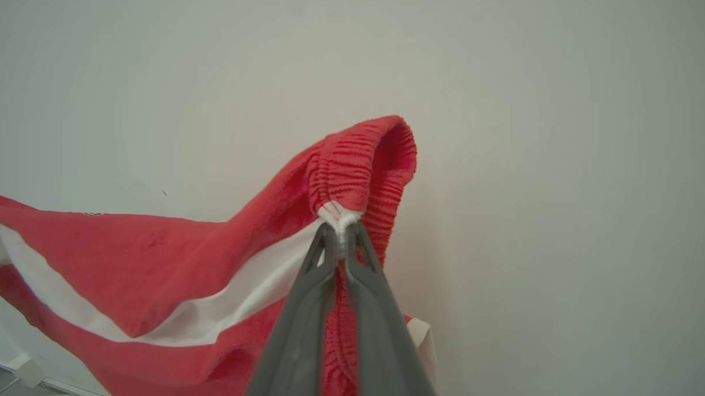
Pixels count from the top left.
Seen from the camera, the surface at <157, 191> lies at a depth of 35.8 cm.
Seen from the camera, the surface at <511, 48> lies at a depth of 19.6 cm.
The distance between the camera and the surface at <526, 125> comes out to 20.7 cm.
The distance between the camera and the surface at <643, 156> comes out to 18.9 cm.
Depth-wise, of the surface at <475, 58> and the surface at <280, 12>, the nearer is the surface at <475, 58>.
